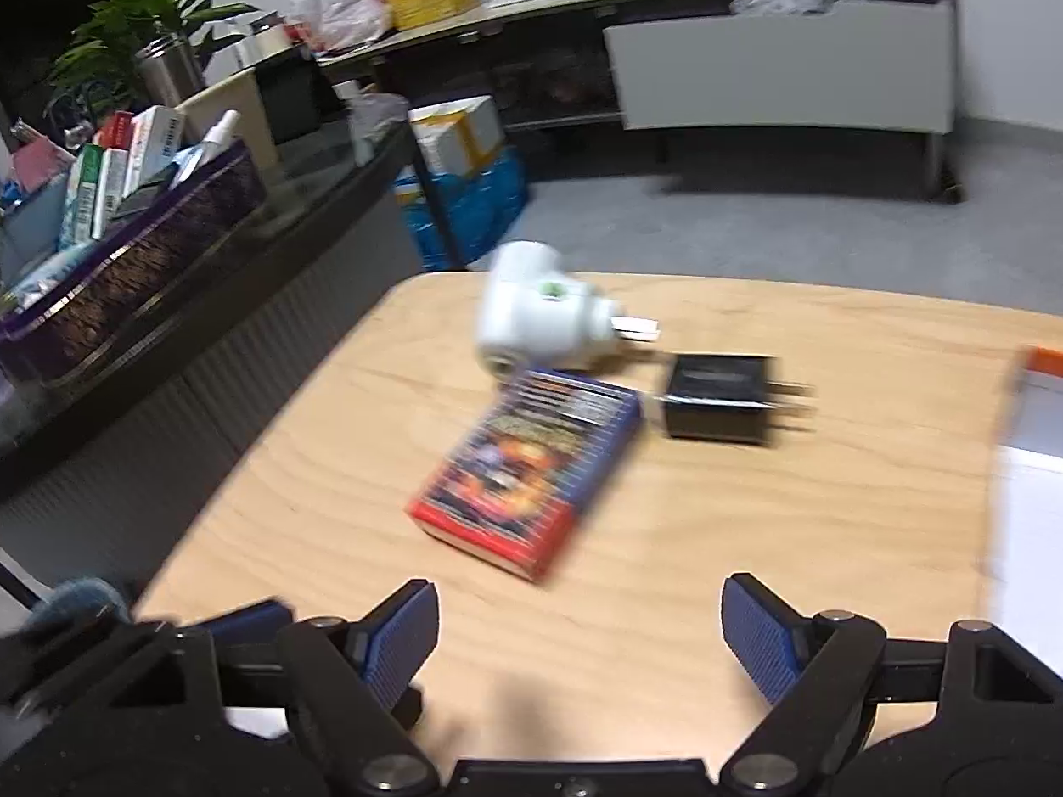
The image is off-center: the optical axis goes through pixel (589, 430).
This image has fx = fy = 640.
- in camera coordinates (x forward, y right, z up), what is the position of the black charger? use millimetres.
= (244, 54, 16)
